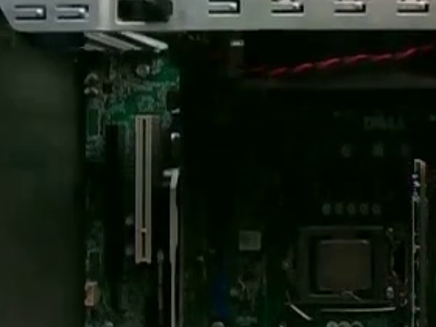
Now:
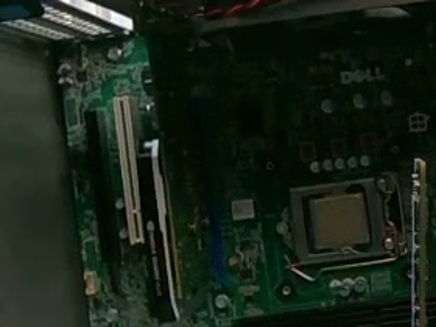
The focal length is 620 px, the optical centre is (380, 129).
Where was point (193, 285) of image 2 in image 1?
[194, 316]
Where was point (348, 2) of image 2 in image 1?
[389, 78]
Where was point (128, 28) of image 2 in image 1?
[160, 48]
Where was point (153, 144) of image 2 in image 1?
[172, 173]
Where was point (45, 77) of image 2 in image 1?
[72, 85]
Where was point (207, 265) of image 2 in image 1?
[208, 291]
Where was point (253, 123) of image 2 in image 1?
[270, 157]
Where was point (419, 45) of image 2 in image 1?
out of view
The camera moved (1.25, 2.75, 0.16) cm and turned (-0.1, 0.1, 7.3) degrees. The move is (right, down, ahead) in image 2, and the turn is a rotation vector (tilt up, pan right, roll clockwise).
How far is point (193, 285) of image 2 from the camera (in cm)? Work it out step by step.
In image 1: (194, 316)
Lens distortion: small
Corrected for the turn = (194, 316) rotated by (0.1, -0.1, -7.3) degrees = (218, 337)
Disparity in y = 337 − 285 = 52 px
Pixels from centre = 337 − 129 = 208 px
Depth = (focal length × move down − pixels from centre × move ahead) ÷ disparity = (620 × 2.75 − 208 × 0.16) ÷ 52 = (1705 − 33.28) ÷ 52 = 1671.72 ÷ 52 = 32.1 cm
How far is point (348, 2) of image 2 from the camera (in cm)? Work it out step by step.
In image 1: (389, 78)
Lens distortion: small
Corrected for the turn = (389, 78) rotated by (0.1, -0.1, -7.3) degrees = (381, 76)
Disparity in y = 76 − 2 = 74 px
Pixels from centre = 76 − 129 = -53 px
Depth = (focal length × move down − pixels from centre × move ahead) ÷ disparity = (620 × 2.75 − (-53) × 0.16) ÷ 74 = (1705 − (-8.48)) ÷ 74 = 1713.48 ÷ 74 = 23.2 cm
